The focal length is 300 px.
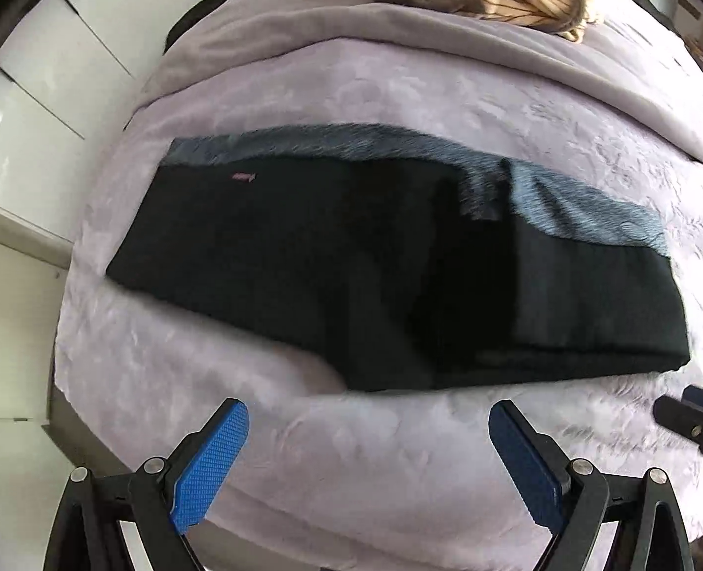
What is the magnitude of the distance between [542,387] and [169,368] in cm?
32.2

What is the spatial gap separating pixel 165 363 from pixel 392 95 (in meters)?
0.344

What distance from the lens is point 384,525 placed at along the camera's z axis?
0.553ft

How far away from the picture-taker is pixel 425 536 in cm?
16.0

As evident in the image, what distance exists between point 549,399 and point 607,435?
7.9cm

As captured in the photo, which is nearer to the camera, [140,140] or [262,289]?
[262,289]

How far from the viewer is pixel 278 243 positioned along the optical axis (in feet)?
0.829

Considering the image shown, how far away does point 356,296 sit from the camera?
0.228 m

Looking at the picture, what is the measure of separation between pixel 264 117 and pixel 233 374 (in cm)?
27.0

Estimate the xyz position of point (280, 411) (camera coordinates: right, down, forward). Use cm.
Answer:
(-5.5, 9.4, 21.1)

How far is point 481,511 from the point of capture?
162 mm

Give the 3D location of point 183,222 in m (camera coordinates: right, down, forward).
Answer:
(-0.175, -0.068, 0.277)

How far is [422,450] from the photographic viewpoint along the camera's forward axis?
7.27 inches

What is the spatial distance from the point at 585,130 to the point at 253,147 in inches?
14.35

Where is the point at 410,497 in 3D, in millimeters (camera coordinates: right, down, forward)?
(41, 150, 174)

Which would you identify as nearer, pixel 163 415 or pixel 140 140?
pixel 163 415

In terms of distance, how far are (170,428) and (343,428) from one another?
169mm

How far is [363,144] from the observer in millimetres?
260

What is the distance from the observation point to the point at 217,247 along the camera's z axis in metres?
0.262

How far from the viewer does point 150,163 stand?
320mm

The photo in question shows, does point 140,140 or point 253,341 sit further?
point 140,140
